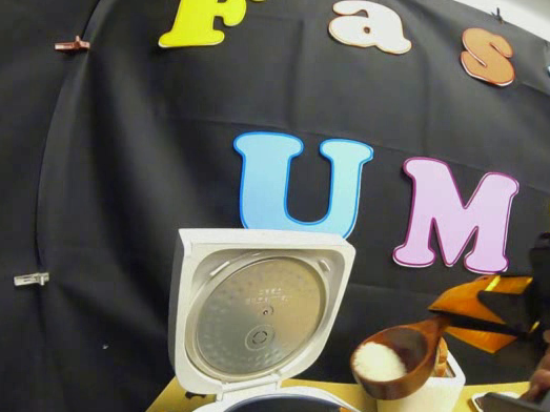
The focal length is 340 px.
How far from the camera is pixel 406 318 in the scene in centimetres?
76.3

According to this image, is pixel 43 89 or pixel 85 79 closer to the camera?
pixel 43 89

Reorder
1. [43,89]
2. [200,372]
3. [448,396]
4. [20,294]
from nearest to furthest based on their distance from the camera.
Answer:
1. [200,372]
2. [448,396]
3. [20,294]
4. [43,89]

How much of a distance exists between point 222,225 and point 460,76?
0.824 meters

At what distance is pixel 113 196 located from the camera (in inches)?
30.79

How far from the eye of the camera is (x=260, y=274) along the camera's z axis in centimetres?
37.7

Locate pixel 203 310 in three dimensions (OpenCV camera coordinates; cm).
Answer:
(-7.9, 13.0, 34.7)

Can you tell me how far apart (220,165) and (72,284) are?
0.521 meters

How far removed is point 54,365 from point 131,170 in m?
0.642

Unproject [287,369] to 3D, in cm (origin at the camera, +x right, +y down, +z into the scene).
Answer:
(2.2, 26.7, 43.4)

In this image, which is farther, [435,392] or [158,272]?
[158,272]

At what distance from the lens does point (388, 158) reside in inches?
31.18

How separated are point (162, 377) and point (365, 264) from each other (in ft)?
2.073

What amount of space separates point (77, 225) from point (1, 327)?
35.9 cm

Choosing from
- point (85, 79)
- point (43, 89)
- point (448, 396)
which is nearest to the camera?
point (448, 396)

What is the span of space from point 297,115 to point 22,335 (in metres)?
0.931

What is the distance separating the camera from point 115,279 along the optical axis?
2.518 feet

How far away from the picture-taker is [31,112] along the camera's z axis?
2.177 ft

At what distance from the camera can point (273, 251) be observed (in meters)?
0.377

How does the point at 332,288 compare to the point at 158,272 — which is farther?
the point at 158,272

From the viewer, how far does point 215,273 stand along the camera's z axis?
0.344 metres

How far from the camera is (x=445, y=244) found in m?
0.773

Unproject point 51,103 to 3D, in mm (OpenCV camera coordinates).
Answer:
(-585, -348, 728)
